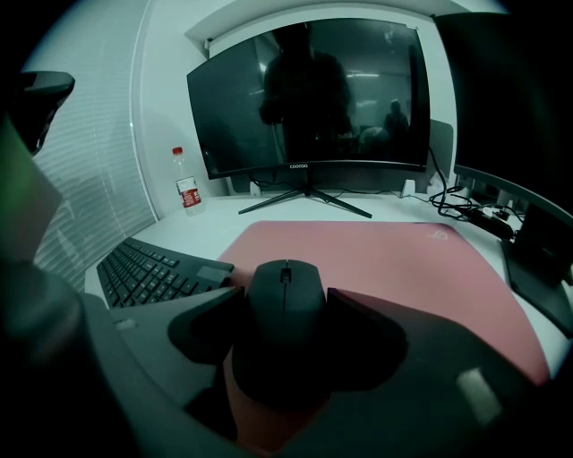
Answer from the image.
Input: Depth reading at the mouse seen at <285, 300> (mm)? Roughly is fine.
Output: 93 mm
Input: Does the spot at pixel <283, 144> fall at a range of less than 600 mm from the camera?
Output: yes
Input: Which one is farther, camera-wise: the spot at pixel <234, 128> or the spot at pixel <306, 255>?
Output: the spot at pixel <234, 128>
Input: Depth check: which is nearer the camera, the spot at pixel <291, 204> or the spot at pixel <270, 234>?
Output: the spot at pixel <270, 234>
